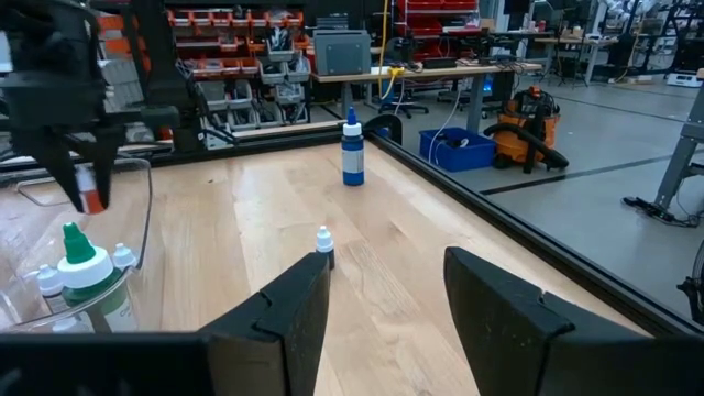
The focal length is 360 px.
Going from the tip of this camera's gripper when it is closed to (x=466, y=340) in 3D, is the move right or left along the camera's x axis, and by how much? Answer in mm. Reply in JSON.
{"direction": "right", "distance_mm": 18}

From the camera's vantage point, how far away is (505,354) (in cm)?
7.1

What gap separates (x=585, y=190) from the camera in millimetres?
2553

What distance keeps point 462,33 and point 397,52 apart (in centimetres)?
173.0

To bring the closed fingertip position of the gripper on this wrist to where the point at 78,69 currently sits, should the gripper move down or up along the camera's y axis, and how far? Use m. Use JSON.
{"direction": "up", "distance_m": 0.131}

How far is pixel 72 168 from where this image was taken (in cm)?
32.3

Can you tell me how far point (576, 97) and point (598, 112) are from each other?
72.5cm

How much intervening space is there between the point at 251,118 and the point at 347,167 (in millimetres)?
2283

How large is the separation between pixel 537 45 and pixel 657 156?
267.3cm

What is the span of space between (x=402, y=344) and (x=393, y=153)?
467mm

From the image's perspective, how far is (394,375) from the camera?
259 millimetres

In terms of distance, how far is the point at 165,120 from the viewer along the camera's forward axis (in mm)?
344

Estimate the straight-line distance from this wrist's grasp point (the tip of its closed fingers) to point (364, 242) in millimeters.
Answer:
314

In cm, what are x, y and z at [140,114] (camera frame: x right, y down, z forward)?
(-20.6, -8.2, 33.8)

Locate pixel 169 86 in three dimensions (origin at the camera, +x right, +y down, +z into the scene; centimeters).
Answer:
(-31.5, -19.5, 60.1)

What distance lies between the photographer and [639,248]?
189.4 centimetres

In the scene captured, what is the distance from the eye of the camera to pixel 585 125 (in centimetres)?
394.5

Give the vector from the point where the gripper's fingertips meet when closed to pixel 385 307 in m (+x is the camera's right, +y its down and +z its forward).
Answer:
(0.018, 0.079, 0.213)

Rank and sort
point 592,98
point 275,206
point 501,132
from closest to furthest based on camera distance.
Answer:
point 275,206
point 501,132
point 592,98

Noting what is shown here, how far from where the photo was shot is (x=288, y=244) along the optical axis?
42.1cm

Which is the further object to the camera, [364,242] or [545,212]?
[545,212]

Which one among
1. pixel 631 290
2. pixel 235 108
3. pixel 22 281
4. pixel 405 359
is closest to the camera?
pixel 405 359

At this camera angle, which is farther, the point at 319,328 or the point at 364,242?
the point at 364,242

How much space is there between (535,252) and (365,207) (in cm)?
22.2

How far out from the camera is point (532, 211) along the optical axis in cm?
229.8

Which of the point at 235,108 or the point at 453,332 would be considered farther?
the point at 235,108

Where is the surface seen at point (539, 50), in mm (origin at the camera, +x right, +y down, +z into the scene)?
(2674, -2173, 5064)
